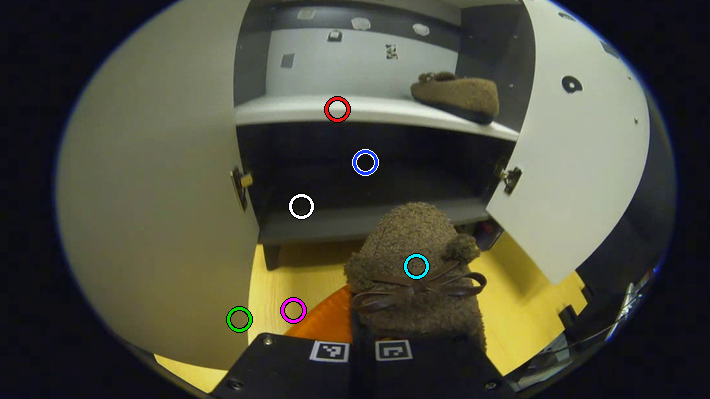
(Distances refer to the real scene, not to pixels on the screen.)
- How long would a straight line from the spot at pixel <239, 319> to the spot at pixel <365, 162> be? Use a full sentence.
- The 3D distance between the spot at pixel <239, 319> and the spot at pixel <365, 162> comes to 448 mm.
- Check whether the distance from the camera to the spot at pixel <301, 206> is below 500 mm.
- yes
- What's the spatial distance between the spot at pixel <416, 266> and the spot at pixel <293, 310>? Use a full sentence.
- A straight line from the spot at pixel <416, 266> to the spot at pixel <293, 310> would be 267 mm long.
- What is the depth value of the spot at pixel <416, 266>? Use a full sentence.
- From the lens, the spot at pixel <416, 266> is about 128 mm away.
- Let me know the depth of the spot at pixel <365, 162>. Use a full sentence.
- The spot at pixel <365, 162> appears at a camera distance of 503 mm.
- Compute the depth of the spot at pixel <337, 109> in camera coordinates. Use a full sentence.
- The spot at pixel <337, 109> has a depth from the camera of 232 mm.
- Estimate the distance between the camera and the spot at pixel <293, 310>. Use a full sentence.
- The spot at pixel <293, 310> appears at a camera distance of 289 mm.
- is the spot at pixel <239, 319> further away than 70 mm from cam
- yes
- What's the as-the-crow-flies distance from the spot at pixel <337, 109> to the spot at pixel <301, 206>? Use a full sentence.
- A string stretched from the spot at pixel <337, 109> to the spot at pixel <301, 206> would measure 189 mm.
